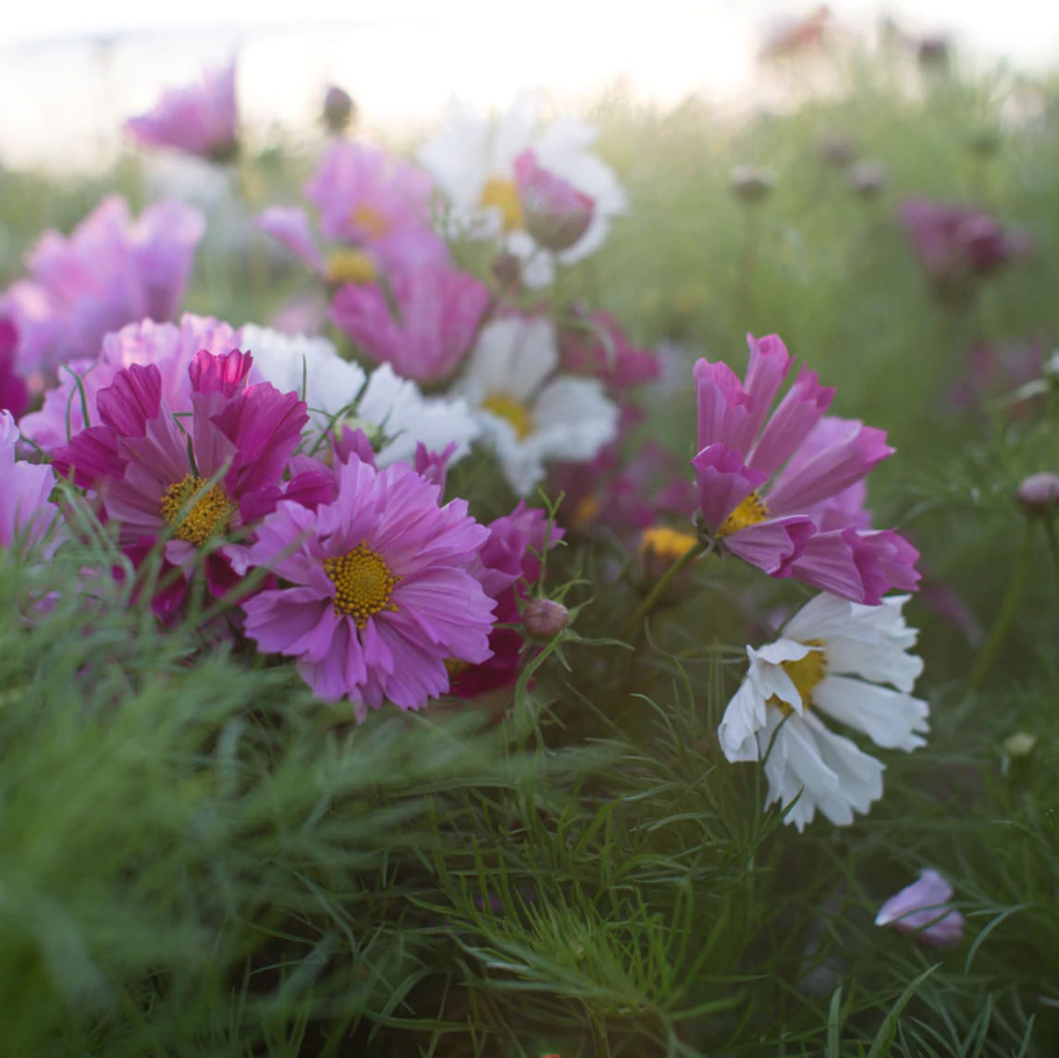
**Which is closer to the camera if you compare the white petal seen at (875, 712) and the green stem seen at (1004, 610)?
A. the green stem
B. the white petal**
B

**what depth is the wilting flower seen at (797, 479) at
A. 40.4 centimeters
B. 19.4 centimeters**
A

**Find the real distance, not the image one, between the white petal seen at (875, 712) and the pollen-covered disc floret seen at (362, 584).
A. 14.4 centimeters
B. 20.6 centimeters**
A

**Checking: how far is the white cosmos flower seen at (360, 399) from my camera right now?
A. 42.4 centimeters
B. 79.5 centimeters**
A

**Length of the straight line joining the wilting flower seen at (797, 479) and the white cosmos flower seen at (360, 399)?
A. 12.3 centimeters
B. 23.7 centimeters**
A

